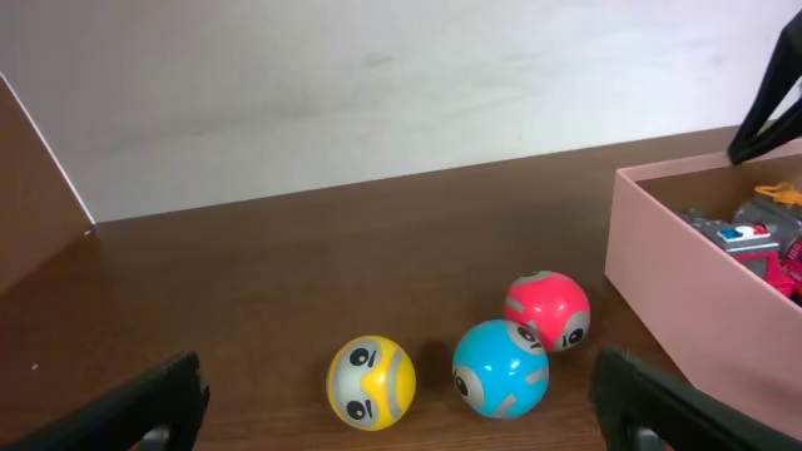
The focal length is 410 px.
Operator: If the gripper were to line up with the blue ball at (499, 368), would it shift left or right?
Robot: Right
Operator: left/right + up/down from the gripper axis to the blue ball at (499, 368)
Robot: Right by 5.6 cm and down by 10.4 cm
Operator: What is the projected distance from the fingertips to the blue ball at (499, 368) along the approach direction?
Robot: 10.3 cm
